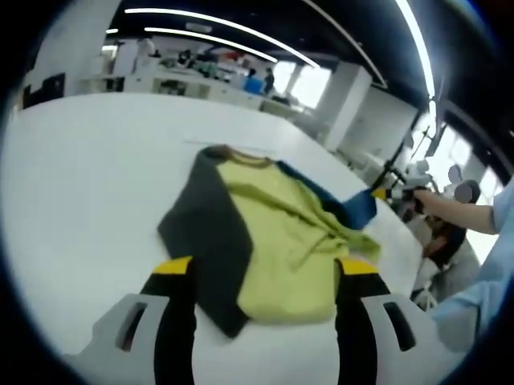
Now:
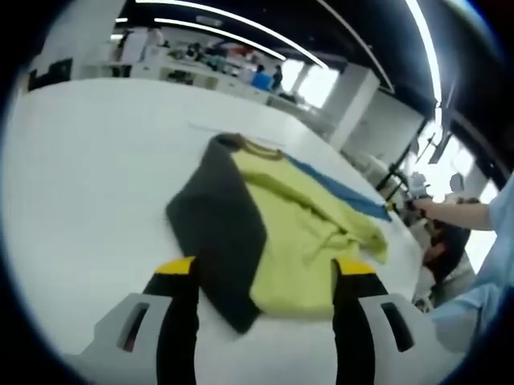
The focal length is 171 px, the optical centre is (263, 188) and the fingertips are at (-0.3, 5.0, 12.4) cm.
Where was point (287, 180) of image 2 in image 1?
[272, 189]
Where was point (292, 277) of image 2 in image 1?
[279, 284]
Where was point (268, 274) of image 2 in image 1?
[255, 281]
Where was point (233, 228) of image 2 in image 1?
[220, 239]
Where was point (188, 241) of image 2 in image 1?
[179, 254]
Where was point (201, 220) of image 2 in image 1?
[190, 233]
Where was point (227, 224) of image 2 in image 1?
[214, 235]
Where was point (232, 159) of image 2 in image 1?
[218, 171]
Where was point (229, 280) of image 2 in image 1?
[218, 288]
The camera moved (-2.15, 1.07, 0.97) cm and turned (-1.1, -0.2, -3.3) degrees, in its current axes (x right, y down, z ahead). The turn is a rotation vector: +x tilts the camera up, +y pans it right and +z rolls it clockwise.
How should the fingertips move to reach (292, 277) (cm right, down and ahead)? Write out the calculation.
Match in image 1: (279, 284)
Lens distortion: too large to triangulate
Estimated depth ≈ 17.4 cm
Right of the camera ≈ 3.3 cm
Down from the camera ≈ 10.3 cm
Offset = (right, down, depth) − fingertips = (3.3, 10.3, 17.4) − (-0.3, 5.0, 12.4) = (3.6, 5.3, 5.0) cm
If I closed now, would that point be between the fingertips? no
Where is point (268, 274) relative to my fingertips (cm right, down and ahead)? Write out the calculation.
Match in image 1: (255, 281)
Lens distortion: too large to triangulate
Estimated depth ≈ 16.8 cm
Right of the camera ≈ 0.5 cm
Down from the camera ≈ 9.4 cm
Offset = (right, down, depth) − fingertips = (0.5, 9.4, 16.8) − (-0.3, 5.0, 12.4) = (0.8, 4.4, 4.4) cm
If I closed now, would that point be between the fingertips? no
